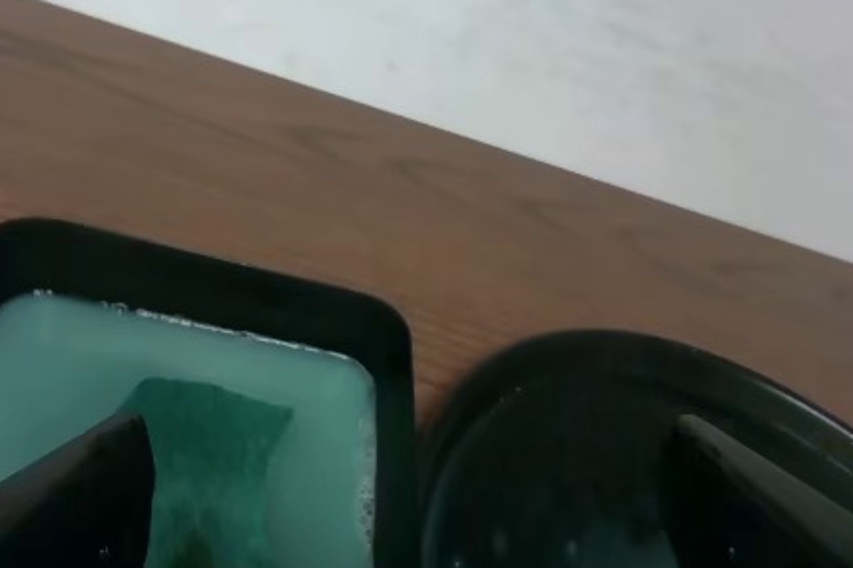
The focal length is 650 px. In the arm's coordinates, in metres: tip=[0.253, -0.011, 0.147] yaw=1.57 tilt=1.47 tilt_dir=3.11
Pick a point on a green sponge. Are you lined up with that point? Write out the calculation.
Green sponge: at (214, 429)
Spot straight below the gripper: below the picture
Error right in the picture ≈ -0.028 m
Error up in the picture ≈ 0.099 m
Picture right, in the arm's axes = (cos(yaw), sin(yaw)) = (cos(1.57), sin(1.57)) = (0.001, 1.000)
Picture up, in the arm's axes = (-sin(yaw), cos(yaw)) = (-1.000, 0.001)
Move = error right × picture right + error up × picture up = -0.028 × (0.001, 1.000) + 0.099 × (-1.000, 0.001) = (-0.099, -0.028) m
New position = tip + move = (0.253, -0.011) + (-0.099, -0.028) = (0.154, -0.039) m
Length of the move = √((-0.099)² + (-0.028)²) = 0.103 m
Lined up (within 0.02 m)? 0.103 ≥ 0.02, so no
